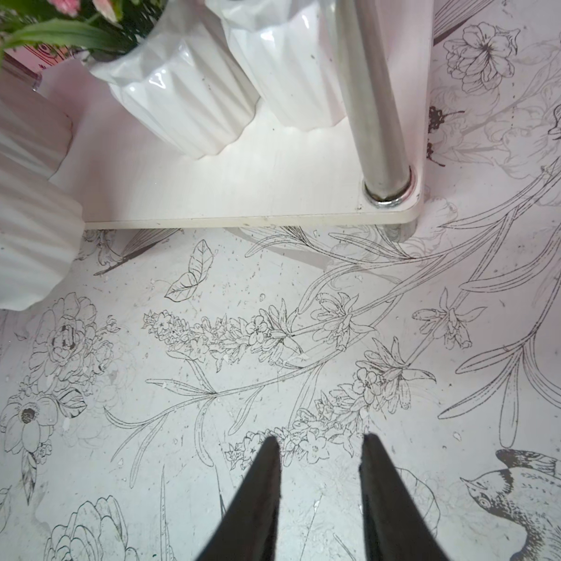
**Question:** Using the camera on my hand, how far up or down is the white pot near (178,82) from where I point (centimeters)? Number only. Use signs: + is down.
**Answer:** -10.0

**Question:** find the forward offset of the white pot near (178,82) from the fingertips along the tool axis
Answer in centimeters. Number only.
**Answer:** 15.9

**Question:** Is the white pot near (178,82) left or right of the gripper, and by how much (centimeters)? Number only. Positive means left.
**Answer:** +8.7

